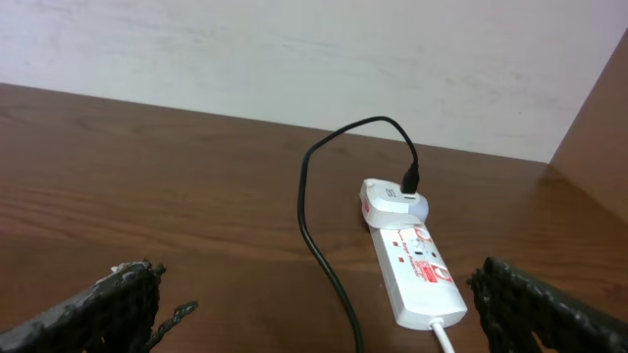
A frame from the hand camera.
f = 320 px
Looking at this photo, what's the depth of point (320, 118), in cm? 61.1 centimeters
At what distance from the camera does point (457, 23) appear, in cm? 53.2 centimeters
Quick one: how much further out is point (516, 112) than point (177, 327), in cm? 36.8 centimeters
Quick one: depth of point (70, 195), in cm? 35.7 centimeters
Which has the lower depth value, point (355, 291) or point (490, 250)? point (355, 291)
